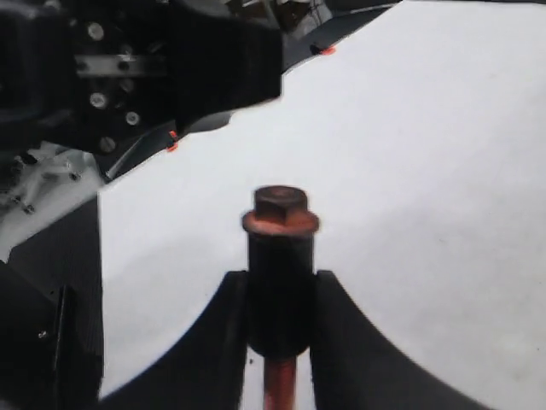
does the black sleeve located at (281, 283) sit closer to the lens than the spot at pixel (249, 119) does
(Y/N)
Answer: Y
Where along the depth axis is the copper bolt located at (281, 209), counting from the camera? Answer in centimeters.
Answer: 9.9 centimeters
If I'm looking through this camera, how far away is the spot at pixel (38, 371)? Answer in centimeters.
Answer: 36.2 centimeters
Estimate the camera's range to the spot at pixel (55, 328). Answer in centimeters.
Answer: 39.1 centimeters
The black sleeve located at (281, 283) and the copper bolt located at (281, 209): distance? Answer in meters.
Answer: 0.018 meters
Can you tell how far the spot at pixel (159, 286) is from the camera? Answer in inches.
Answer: 15.4 inches
